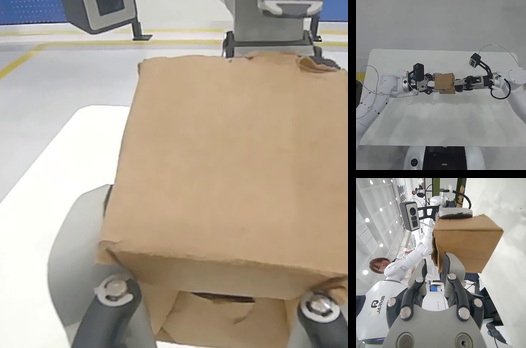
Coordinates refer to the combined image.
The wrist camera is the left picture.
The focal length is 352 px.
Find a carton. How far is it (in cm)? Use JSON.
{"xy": [234, 179], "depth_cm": 9.5}
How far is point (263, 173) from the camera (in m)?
0.097
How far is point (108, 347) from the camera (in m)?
0.076
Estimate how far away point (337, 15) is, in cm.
270.5
